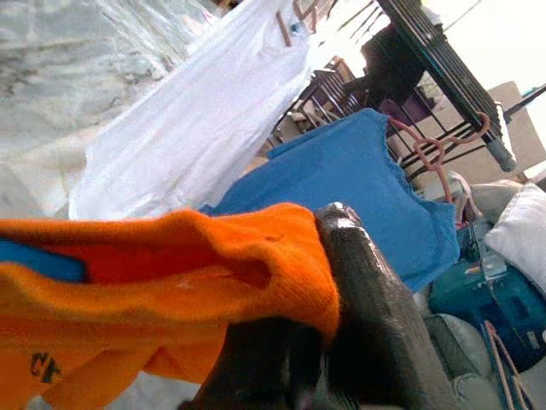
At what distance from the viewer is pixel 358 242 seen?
0.223ft

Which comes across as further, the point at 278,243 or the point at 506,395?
the point at 506,395

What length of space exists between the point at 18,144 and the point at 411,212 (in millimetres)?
950

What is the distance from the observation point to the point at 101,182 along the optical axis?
2.549ft

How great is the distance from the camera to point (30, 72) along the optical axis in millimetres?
1009

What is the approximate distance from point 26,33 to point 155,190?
2.706 feet

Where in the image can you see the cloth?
(213, 248)

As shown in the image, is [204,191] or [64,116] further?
[64,116]

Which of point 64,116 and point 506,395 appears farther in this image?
point 64,116

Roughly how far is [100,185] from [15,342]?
0.77 meters

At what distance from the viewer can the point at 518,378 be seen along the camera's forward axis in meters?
0.76

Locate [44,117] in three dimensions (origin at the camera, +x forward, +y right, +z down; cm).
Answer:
(96.2, -64.3, -23.6)

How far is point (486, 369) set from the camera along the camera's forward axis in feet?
2.56

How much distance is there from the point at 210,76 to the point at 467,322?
953 mm

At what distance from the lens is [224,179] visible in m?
0.62

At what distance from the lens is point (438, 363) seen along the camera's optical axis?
0.06m

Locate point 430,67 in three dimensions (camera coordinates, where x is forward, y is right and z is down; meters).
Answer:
(0.607, 0.279, -0.237)

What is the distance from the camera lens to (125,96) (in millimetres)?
1233
